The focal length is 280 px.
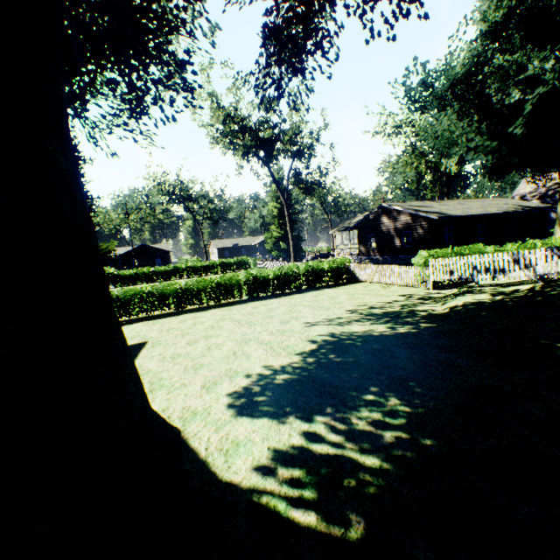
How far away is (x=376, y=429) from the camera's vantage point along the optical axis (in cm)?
499

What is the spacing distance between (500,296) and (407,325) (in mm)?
4445

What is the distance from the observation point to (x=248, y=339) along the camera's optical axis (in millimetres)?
10578

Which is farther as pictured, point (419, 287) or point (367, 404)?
point (419, 287)

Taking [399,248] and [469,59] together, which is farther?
[399,248]

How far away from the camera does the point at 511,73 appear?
16.4 m

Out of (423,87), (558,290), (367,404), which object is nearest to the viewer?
(367,404)

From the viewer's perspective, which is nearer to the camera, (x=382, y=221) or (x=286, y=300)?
(x=286, y=300)

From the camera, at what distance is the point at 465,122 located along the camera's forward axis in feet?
84.4

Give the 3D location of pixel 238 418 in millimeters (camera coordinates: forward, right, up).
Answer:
(5715, -848, -2831)

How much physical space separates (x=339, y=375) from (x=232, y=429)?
9.83 ft

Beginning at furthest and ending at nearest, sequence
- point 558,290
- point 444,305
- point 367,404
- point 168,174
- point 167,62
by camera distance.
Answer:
point 168,174, point 444,305, point 558,290, point 167,62, point 367,404

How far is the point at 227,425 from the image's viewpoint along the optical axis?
18.1 ft

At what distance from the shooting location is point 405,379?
6.59 meters

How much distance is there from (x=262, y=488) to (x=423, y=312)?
10149 millimetres

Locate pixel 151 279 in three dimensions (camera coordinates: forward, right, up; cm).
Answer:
(3950, -1808, 6)

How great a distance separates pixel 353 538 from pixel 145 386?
6269 mm

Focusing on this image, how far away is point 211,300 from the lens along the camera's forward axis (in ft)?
58.8

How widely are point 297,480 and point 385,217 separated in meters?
30.2

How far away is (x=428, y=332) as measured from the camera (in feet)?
31.2

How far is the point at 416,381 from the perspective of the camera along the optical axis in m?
6.46

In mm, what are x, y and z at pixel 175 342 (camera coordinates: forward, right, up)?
(11156, -4166, -2493)

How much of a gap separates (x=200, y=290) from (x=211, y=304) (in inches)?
54.7
